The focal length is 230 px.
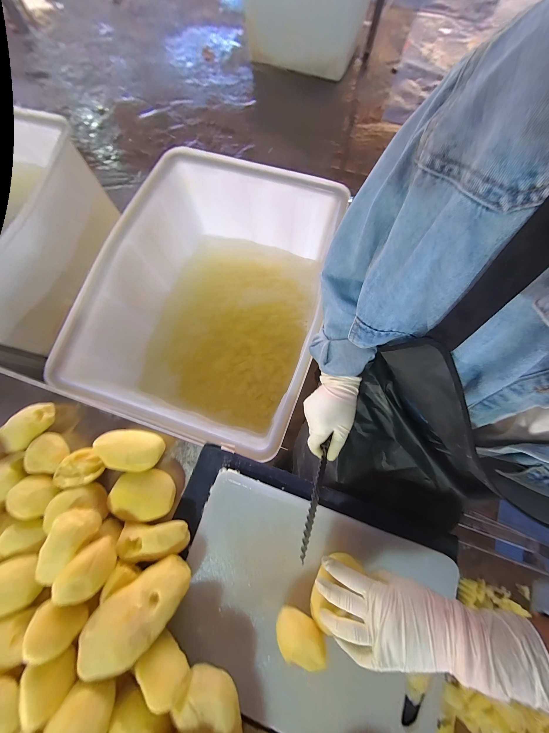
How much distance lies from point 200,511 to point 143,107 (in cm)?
267.7

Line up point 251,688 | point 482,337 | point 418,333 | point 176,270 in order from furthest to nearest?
point 176,270
point 251,688
point 418,333
point 482,337

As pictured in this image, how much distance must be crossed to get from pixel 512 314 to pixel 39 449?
0.611m

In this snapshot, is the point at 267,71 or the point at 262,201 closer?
the point at 262,201

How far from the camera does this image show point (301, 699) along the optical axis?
1.065ft

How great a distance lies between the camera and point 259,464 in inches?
15.99

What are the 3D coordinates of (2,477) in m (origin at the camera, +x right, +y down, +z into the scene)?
(-0.429, 0.174, 0.370)

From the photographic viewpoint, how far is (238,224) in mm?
981

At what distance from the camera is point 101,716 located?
0.255 meters

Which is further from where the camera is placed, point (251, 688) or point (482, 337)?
point (251, 688)

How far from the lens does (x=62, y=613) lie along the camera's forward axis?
0.962ft

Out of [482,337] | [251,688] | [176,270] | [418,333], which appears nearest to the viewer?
[482,337]

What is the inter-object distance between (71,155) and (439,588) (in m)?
1.594

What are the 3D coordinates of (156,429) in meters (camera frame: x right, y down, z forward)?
(-0.213, 0.114, 0.424)

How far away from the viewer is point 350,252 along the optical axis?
267 mm

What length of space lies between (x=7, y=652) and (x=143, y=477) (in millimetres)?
219

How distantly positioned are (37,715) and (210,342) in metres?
0.889

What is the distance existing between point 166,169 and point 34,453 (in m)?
0.916

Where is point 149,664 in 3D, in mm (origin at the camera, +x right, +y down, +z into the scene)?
(-151, 360, 284)

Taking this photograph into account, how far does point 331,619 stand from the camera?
28.9cm

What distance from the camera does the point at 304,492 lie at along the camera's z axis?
393mm

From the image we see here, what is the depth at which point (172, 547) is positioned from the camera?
35.3cm
